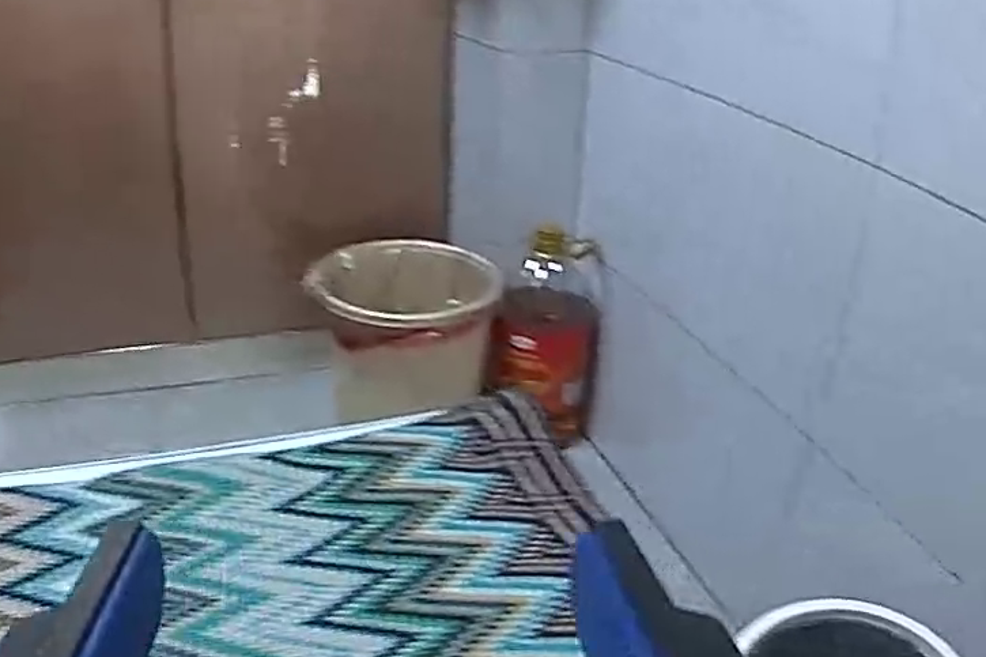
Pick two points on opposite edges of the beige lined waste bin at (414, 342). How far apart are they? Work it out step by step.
Physical span ≈ 22.5 cm
Opposite edges: (333, 337), (494, 309)
Span in the image = √((494 − 333)² + (337 − 309)²) = 163 px
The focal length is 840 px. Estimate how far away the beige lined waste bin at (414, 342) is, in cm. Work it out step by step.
Depth = focal length × physical span ÷ span in the image = 840 × 22.5 ÷ 163 = 116.0 cm
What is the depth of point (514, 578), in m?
0.413
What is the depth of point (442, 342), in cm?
114.2
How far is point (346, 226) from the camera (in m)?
1.415
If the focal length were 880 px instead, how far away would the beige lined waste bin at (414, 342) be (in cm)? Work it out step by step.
Depth = focal length × physical span ÷ span in the image = 880 × 22.5 ÷ 163 = 121.5 cm
